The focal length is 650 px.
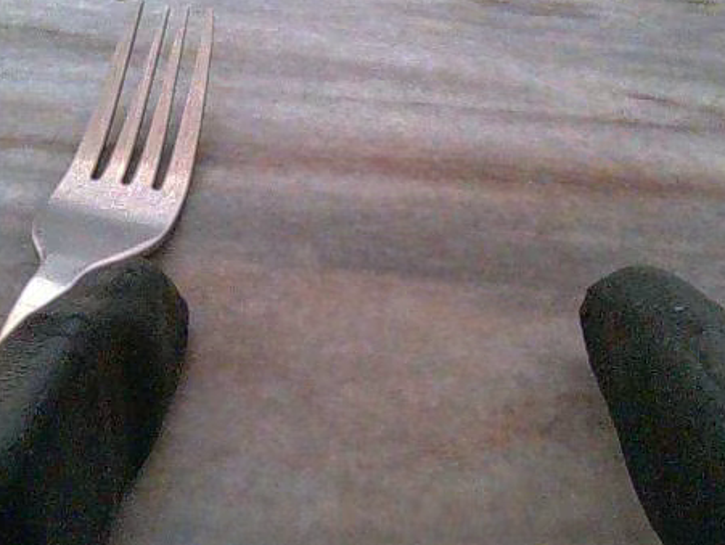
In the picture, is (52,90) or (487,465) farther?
(52,90)

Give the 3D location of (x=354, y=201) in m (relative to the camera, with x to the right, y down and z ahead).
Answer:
(-0.002, -0.013, 0.120)

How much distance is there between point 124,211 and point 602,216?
0.290 feet

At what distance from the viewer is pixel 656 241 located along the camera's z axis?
124mm

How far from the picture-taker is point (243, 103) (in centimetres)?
13.2

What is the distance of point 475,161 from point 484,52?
0.131ft

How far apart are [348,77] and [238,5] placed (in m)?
0.037

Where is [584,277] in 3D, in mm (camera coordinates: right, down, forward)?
(39, 1, 117)

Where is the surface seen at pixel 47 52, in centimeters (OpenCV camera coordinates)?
(-6.8, -4.7, 13.4)

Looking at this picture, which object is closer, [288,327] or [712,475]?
[712,475]

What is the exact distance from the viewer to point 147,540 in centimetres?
7.8

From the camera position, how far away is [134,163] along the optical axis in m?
0.119

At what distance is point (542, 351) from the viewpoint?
0.345 feet

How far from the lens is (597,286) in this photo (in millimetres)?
102

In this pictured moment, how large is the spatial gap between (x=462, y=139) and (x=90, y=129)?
74mm

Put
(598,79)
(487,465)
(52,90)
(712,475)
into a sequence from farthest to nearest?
(598,79)
(52,90)
(487,465)
(712,475)

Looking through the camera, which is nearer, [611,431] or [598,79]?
[611,431]

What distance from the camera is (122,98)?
0.130 metres

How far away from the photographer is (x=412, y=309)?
107mm

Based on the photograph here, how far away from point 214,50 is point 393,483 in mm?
102

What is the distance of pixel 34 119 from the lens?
0.399 ft

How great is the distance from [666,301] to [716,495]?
0.026 meters

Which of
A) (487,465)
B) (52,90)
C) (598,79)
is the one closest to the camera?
(487,465)
